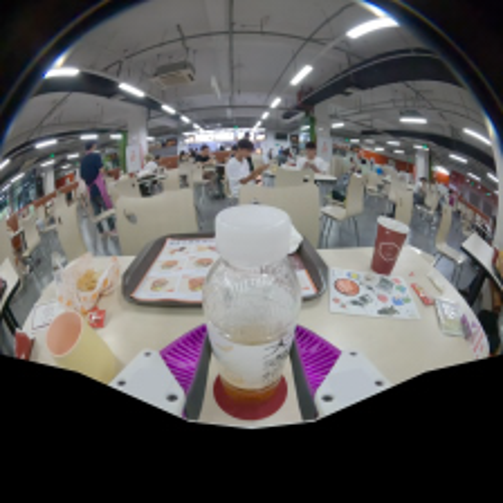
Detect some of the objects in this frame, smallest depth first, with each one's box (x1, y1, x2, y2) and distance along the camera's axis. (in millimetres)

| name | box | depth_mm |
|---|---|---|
| red sauce packet | [88, 308, 106, 328] | 260 |
| red paper cup | [371, 218, 409, 274] | 351 |
| printed paper sheet | [330, 269, 420, 319] | 352 |
| brown serving tray | [121, 234, 328, 308] | 393 |
| beige chair | [117, 189, 198, 256] | 684 |
| beige chair | [240, 184, 319, 247] | 756 |
| beige chair | [395, 189, 413, 227] | 1112 |
| beige chair | [274, 168, 305, 189] | 1608 |
| beige chair | [110, 177, 141, 207] | 1751 |
| beige chair | [321, 175, 364, 245] | 1759 |
| beige chair | [162, 168, 180, 191] | 3015 |

